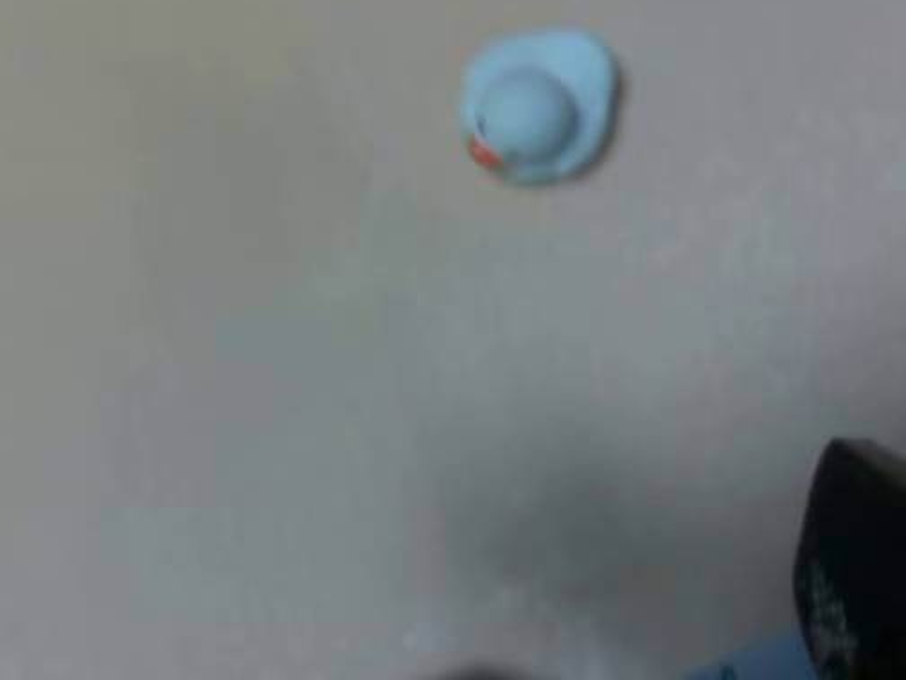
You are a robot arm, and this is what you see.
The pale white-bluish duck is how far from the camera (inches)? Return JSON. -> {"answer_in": 12.0}
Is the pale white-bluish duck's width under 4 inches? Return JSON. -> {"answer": true}
